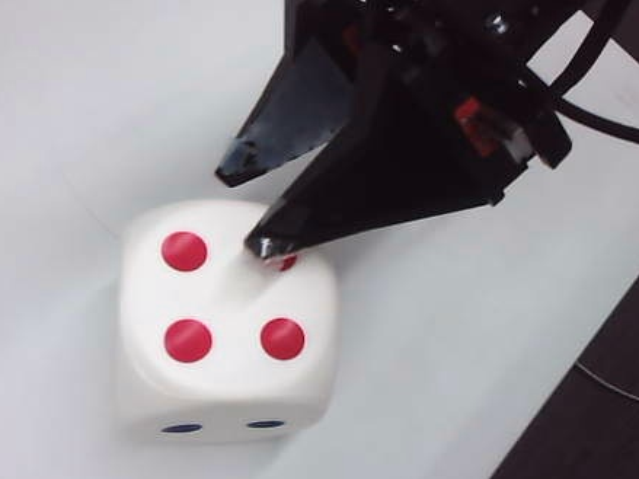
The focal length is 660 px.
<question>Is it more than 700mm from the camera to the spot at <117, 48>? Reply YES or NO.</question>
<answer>NO</answer>
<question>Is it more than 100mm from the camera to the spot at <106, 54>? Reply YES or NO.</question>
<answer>YES</answer>
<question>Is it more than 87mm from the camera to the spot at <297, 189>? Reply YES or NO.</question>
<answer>YES</answer>
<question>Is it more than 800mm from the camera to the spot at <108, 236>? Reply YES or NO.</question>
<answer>NO</answer>
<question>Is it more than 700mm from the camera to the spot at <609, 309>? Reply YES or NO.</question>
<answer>NO</answer>
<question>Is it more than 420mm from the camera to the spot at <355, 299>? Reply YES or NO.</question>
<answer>NO</answer>
